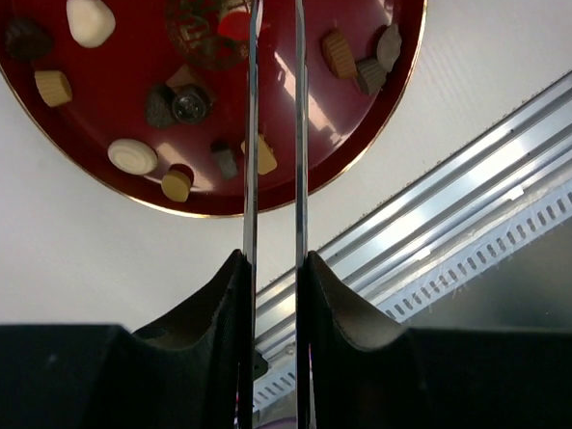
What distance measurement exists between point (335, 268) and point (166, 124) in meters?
0.21

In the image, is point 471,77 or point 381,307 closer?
point 471,77

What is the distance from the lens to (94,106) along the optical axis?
0.967 ft

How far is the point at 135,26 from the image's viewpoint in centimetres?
27.4

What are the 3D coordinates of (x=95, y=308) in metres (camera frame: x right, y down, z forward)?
(-0.193, 0.096, 0.379)

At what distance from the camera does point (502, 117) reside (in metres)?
0.33

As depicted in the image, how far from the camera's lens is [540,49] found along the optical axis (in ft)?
1.00

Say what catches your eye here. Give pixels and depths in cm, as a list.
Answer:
- red plate (360, 143): 30.7 cm
- chocolate (91, 19): 25.7 cm
- desk (91, 258): 35.5 cm

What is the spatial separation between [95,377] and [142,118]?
0.30 m

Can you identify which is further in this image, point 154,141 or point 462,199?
point 462,199

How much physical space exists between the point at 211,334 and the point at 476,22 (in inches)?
12.75

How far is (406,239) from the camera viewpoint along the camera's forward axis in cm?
36.8

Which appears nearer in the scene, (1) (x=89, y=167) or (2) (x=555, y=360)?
(2) (x=555, y=360)

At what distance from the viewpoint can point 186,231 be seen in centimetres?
35.0

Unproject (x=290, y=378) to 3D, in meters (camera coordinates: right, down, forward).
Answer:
(0.005, 0.187, 0.432)

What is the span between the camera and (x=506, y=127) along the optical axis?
329 millimetres

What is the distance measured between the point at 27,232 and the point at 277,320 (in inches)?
9.92

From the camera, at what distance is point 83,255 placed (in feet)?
1.16
